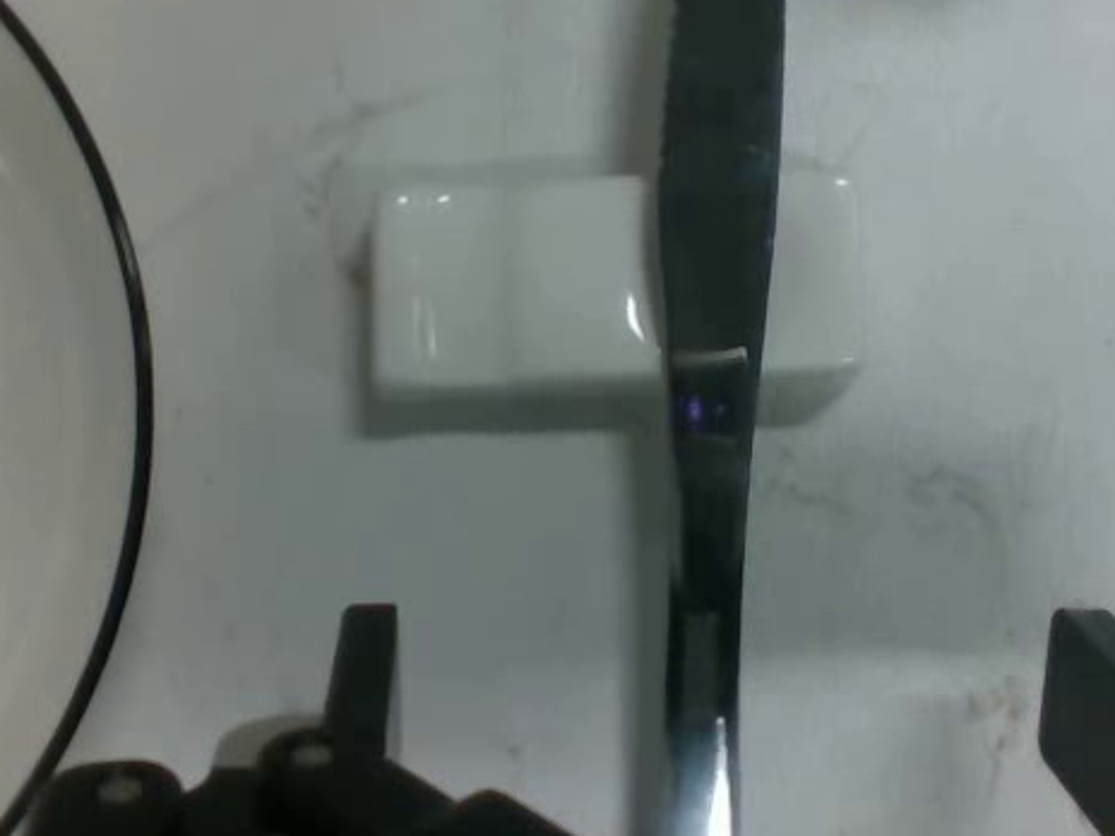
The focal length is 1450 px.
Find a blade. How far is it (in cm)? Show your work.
Location: (717, 193)
Edges: (667, 341), (760, 346)
Apparent size = √((760 - 667)² + (346 - 341)²) = 93 px
Actual size ≈ 1.4 cm
Distance = focal length · actual size / apparent size = 1450 · 1.4 / 93 = 21.8 cm
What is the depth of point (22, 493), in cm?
22.6
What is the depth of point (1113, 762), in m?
0.153
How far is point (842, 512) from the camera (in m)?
0.230
